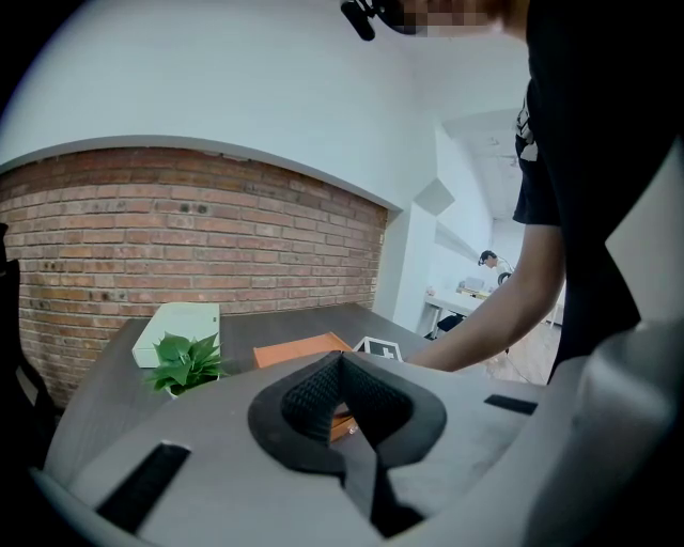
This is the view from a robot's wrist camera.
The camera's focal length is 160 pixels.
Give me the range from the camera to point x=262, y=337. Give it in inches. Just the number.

21.5

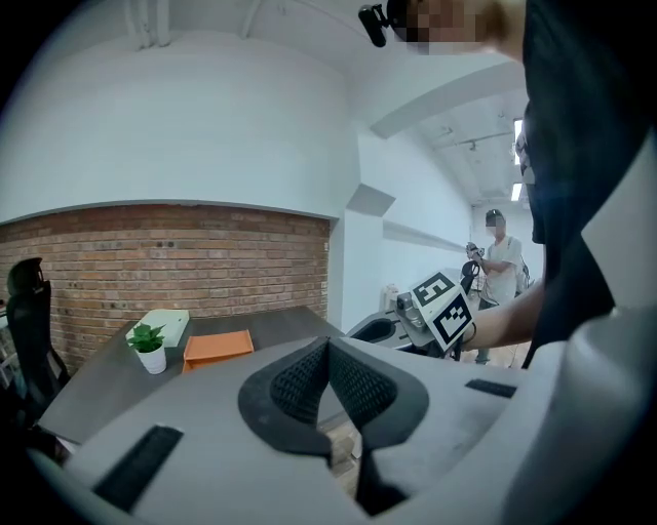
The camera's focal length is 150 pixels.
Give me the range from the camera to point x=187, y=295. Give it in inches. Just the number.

28.5

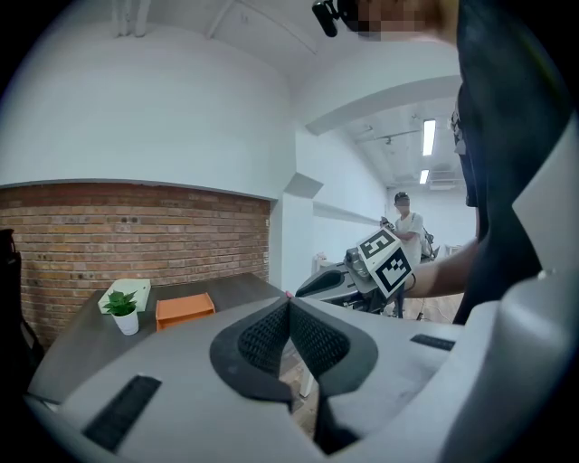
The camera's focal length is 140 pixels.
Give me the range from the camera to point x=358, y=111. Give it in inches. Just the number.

34.5

